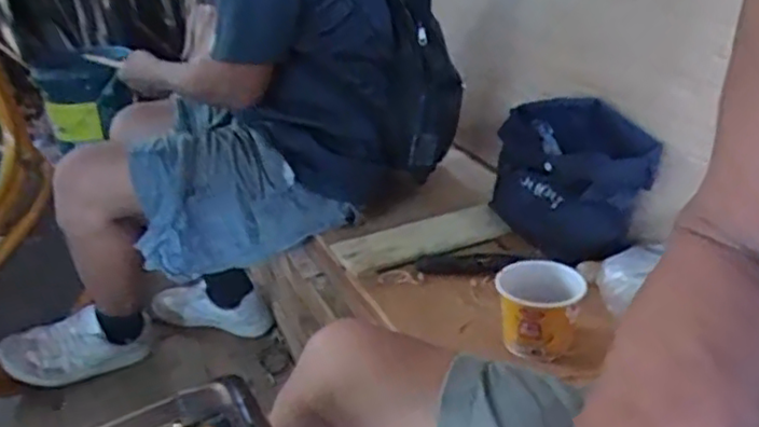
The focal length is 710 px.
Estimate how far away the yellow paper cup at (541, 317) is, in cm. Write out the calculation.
Opposite edges: (541, 259), (541, 361)
Physical span: about 11.1 cm
Span in the image = 361 - 259 = 102 px
Depth = focal length * physical span / span in the image = 710 * 11.1 / 102 = 77.3 cm
